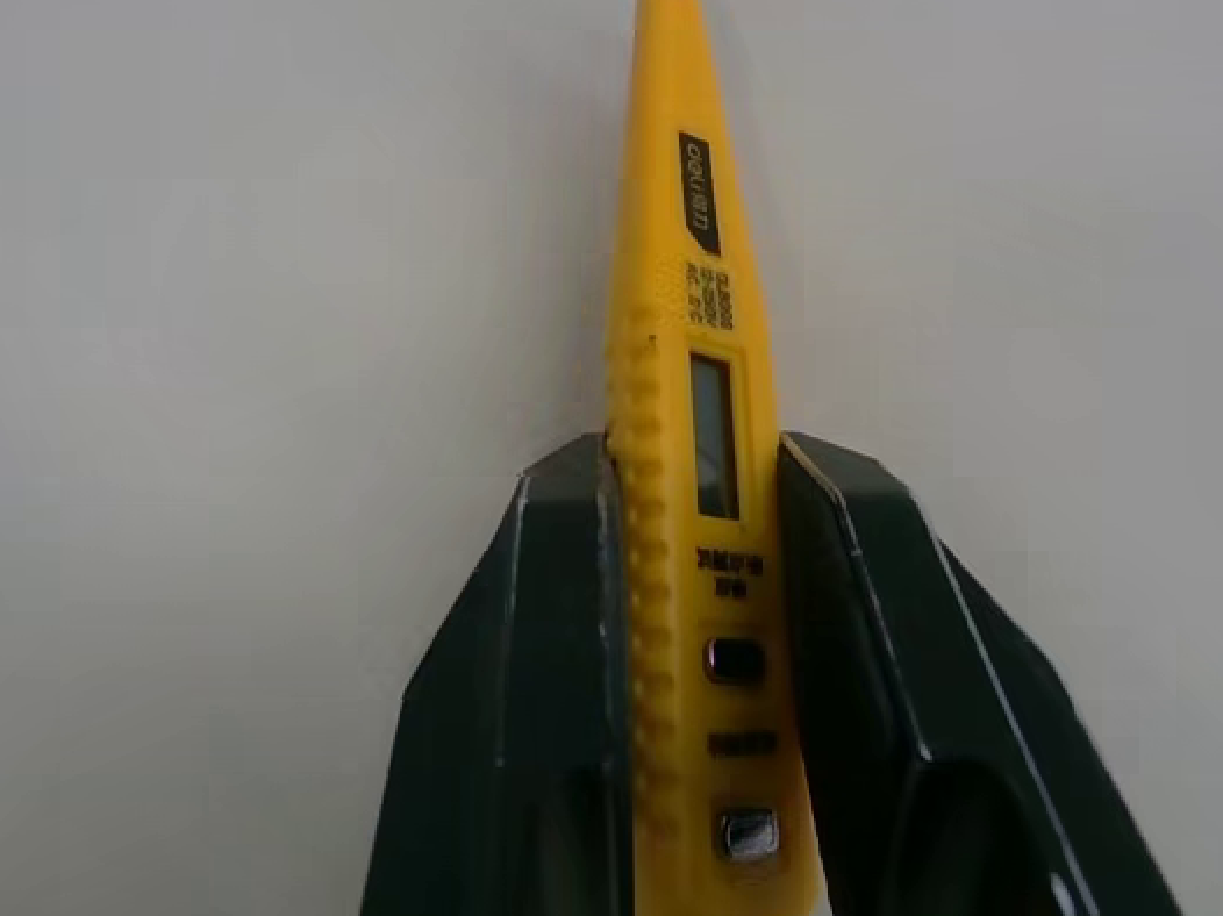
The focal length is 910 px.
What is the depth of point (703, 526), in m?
0.083
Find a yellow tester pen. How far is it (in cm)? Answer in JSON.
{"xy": [689, 580], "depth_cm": 8.0}
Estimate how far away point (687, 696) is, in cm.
7.7
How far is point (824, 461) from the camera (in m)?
0.081
